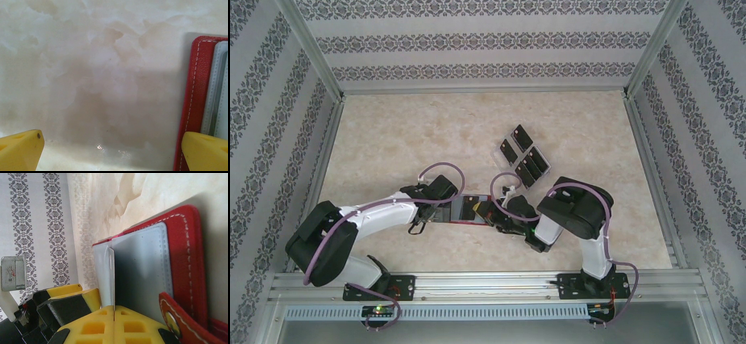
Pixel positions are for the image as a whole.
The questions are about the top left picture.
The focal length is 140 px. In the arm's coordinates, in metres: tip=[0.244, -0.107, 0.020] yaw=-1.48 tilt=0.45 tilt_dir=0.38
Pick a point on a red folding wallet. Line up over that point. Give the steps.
Red folding wallet: at (192, 89)
Going straight down, the gripper lands at: (114, 131)
Offset right in the picture: about 0.053 m
Offset up in the picture: about 0.032 m
Picture right, in the arm's axes = (cos(yaw), sin(yaw)) = (cos(-1.48), sin(-1.48)) = (0.091, -0.996)
Picture up, in the arm's axes = (-sin(yaw), cos(yaw)) = (0.996, 0.091)
Move = offset right * picture right + offset up * picture up = 0.053 * (0.091, -0.996) + 0.032 * (0.996, 0.091) = (0.037, -0.050) m
Goal = tip + move = (0.244, -0.107) + (0.037, -0.050) = (0.281, -0.157) m
Length of the move = sqrt(0.037^2 + (-0.050)^2) = 0.062 m
Lined up before moving (within 0.02 m)? 0.062 >= 0.02, so no
